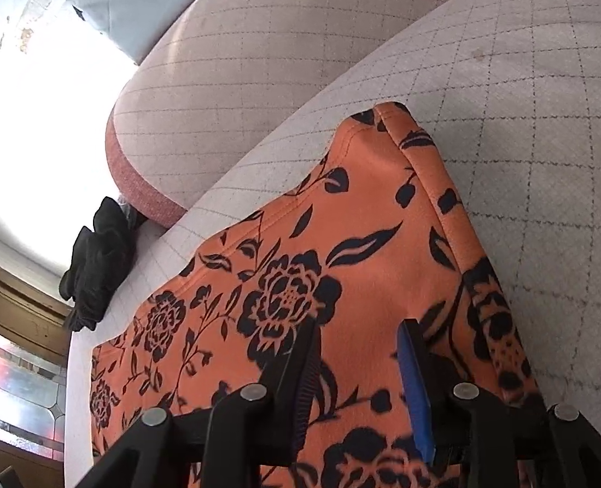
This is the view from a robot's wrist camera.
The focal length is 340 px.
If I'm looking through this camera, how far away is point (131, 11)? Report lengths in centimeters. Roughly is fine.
41 centimeters

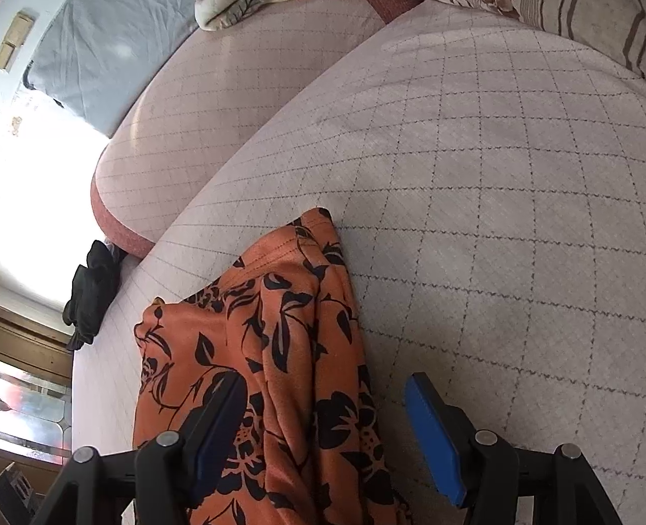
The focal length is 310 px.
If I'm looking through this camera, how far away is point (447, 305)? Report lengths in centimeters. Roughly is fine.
16 centimeters

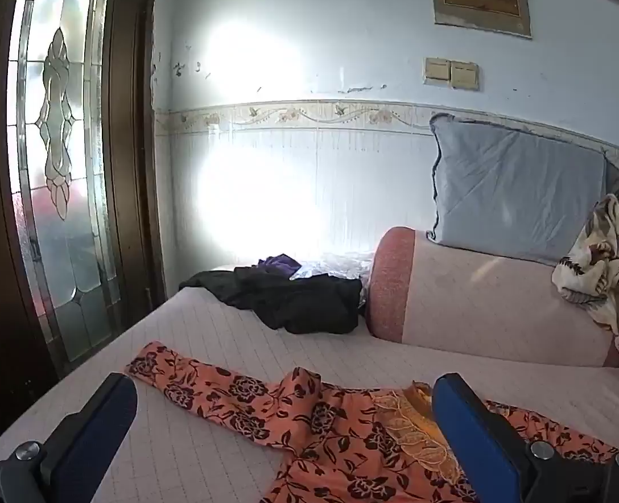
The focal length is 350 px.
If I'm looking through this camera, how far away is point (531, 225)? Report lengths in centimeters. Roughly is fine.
82 centimeters

